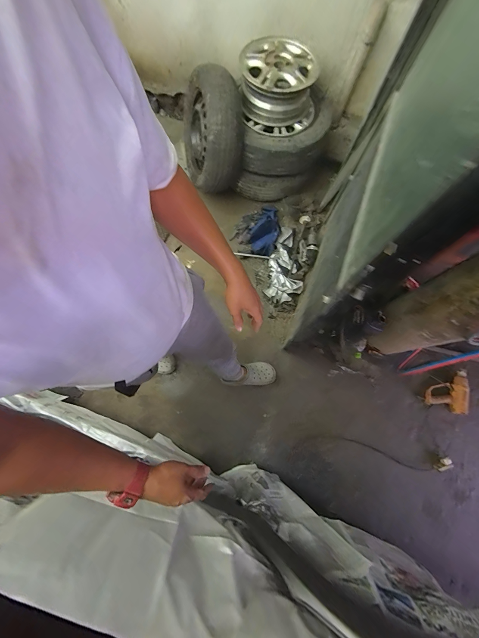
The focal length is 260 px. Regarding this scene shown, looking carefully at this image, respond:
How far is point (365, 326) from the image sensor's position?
123.0 cm

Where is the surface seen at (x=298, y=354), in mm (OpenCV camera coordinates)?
(328, 199, 1466)

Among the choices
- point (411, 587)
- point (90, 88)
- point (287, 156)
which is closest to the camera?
point (90, 88)

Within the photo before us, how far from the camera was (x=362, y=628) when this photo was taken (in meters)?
0.595

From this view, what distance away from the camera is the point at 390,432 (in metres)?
1.293

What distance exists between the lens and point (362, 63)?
1290 mm

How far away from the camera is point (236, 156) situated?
1.307 m

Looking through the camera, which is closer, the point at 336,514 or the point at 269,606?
the point at 269,606

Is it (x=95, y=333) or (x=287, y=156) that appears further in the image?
(x=287, y=156)

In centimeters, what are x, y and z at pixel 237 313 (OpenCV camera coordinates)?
(-0.4, -1.3, 59.9)

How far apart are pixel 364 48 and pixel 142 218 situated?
1666 mm

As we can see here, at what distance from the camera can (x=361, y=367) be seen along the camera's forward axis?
140.9 cm

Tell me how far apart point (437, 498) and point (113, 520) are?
4.823 ft

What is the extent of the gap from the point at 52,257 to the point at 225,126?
4.361 ft

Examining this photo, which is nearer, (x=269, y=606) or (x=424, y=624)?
(x=269, y=606)

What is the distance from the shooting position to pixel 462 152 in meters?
1.231

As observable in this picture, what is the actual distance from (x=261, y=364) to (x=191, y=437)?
50.6 cm

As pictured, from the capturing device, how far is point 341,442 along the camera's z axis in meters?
1.327

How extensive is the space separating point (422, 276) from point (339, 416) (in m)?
0.841

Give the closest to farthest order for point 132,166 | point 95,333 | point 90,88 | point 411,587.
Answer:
point 90,88 < point 132,166 < point 95,333 < point 411,587

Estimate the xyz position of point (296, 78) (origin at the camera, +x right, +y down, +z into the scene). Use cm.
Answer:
(26.4, -111.3, 122.1)

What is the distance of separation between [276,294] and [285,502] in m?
0.994

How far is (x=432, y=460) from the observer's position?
134.7cm
